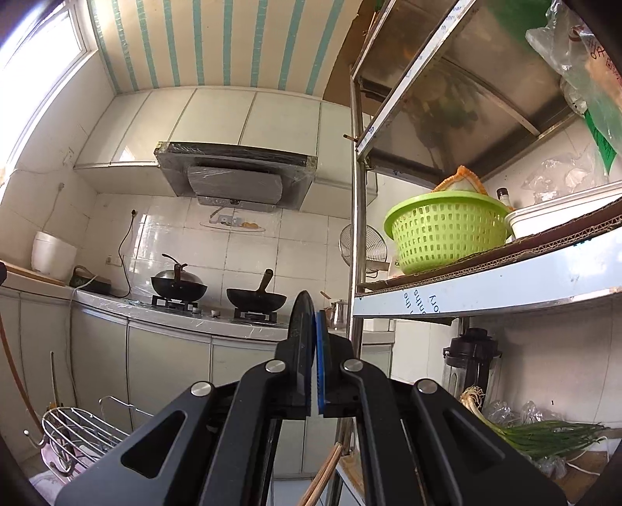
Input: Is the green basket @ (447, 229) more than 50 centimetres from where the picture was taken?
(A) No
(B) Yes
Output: A
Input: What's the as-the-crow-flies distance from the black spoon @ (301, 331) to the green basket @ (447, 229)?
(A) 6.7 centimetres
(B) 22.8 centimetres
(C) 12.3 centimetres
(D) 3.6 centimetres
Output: B
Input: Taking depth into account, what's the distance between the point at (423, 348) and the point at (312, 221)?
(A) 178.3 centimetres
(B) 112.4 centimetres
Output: B
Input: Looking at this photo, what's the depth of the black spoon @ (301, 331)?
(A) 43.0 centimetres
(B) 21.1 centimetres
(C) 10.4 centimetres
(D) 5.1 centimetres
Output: C
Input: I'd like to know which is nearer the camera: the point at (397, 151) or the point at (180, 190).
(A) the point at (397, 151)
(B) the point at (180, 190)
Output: A
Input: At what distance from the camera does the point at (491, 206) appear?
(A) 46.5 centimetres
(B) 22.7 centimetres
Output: B
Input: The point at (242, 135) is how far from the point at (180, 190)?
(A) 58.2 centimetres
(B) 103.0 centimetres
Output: A
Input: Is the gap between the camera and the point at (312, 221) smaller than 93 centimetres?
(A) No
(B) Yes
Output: A
